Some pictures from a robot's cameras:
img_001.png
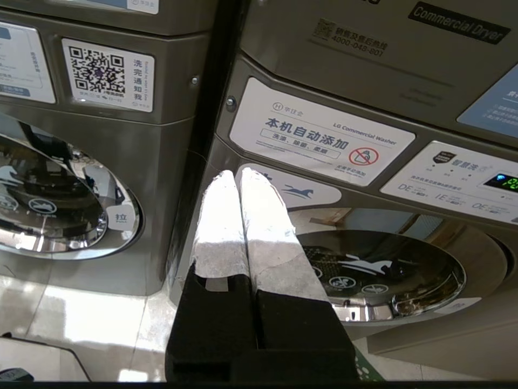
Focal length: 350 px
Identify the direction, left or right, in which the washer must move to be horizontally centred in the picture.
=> right
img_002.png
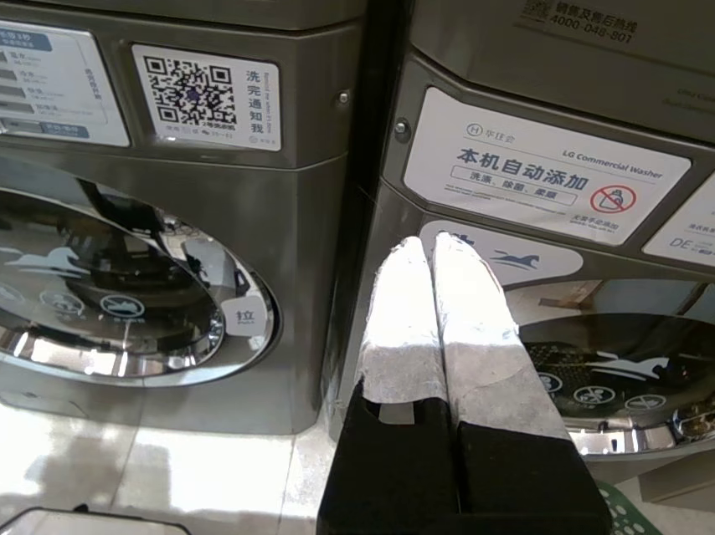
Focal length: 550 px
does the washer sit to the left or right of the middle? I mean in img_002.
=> left
